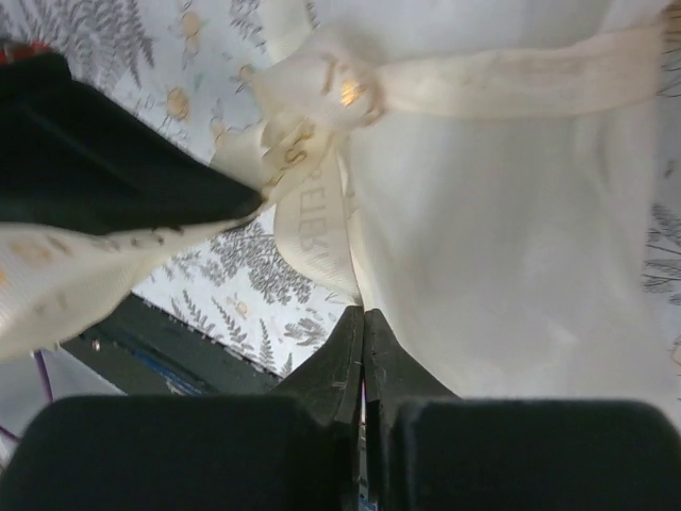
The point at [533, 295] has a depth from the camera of eighteen centimetres.
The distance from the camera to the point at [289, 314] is twenty-seven centimetres.
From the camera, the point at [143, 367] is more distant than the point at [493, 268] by twenty-one centimetres.
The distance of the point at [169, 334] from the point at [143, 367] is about six centimetres.
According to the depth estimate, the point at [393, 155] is nineteen centimetres from the camera.
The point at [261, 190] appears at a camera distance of seventeen centimetres.
